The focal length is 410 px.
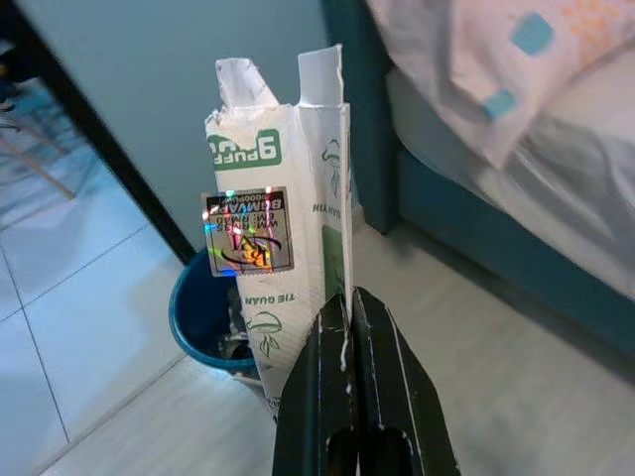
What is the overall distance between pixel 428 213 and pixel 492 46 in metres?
0.45

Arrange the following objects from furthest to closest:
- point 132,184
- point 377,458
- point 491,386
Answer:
1. point 491,386
2. point 132,184
3. point 377,458

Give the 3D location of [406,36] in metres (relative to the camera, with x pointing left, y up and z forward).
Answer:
(-0.127, 0.300, 0.604)

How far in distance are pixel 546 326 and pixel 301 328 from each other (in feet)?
2.98

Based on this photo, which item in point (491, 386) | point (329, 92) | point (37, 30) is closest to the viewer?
point (329, 92)

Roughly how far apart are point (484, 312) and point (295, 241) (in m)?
0.90

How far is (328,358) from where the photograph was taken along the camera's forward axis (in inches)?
3.10

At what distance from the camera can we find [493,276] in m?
0.96

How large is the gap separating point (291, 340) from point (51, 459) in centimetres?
110.8

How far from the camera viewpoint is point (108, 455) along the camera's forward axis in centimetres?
90.2

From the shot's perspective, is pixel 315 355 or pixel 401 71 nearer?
pixel 315 355

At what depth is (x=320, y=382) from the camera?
74 millimetres

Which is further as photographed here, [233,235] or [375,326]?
[233,235]

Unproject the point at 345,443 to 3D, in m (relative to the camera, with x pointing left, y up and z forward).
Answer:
(-0.004, -0.034, 0.066)

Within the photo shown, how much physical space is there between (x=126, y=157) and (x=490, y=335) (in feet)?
2.60

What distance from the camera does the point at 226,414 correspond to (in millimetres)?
901

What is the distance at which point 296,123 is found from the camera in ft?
0.39

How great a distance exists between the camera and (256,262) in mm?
121

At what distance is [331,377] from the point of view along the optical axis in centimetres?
7.5

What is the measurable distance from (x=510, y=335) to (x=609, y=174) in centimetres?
45.2

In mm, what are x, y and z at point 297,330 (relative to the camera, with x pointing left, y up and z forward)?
(7, -28, 124)

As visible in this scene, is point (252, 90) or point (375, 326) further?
point (252, 90)

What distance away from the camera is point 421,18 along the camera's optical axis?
57.9cm
